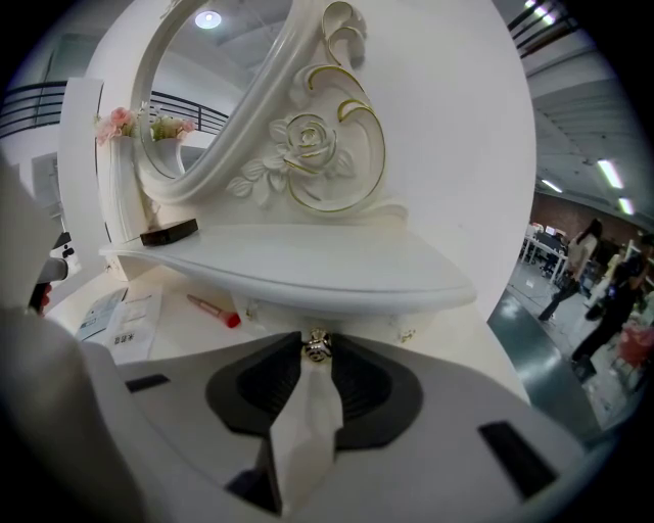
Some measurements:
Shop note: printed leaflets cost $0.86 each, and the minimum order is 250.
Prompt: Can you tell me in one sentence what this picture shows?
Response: A gripper is in front of a white, ornately carved dressing table with a mirror, flowers, some papers and a red tube-like item, while people stand in a large room off to the right.

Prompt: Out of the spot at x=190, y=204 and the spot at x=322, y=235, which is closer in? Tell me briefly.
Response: It's the spot at x=322, y=235.

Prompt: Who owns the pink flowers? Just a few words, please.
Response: Can't tell from the photo.

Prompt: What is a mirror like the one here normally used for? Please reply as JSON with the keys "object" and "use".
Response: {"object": "mirror", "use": "looking at your reflection, for example while grooming or putting on makeup"}

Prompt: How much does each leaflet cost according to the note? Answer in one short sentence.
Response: Each leaflet costs $0.86.

